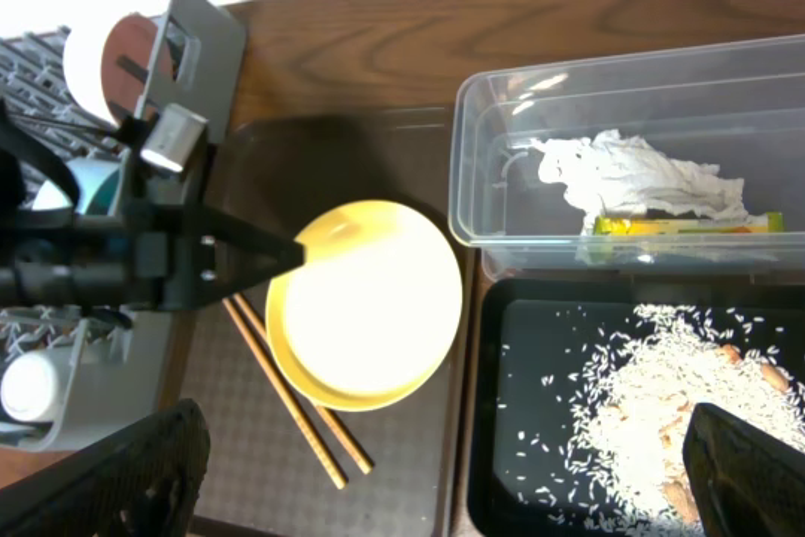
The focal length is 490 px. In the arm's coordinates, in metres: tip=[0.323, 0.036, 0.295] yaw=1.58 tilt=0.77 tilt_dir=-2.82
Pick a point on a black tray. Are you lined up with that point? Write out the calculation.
Black tray: at (522, 325)
Spot straight below the gripper: (554, 422)
Offset right in the image ≈ -0.021 m
Offset up in the image ≈ 0.075 m
Image right, in the arm's axes = (cos(yaw), sin(yaw)) = (cos(1.58), sin(1.58)) = (-0.009, 1.000)
Image up, in the arm's axes = (-sin(yaw), cos(yaw)) = (-1.000, -0.009)
Move = offset right · image right + offset up · image up = -0.021 · (-0.009, 1.000) + 0.075 · (-1.000, -0.009) = (-0.075, -0.022) m
New position = tip + move = (0.323, 0.036) + (-0.075, -0.022) = (0.248, 0.014) m
Distance to move = √((-0.075)² + (-0.022)²) = 0.078 m
Lined up (within 0.02 m)? 0.078 ≥ 0.02, so no
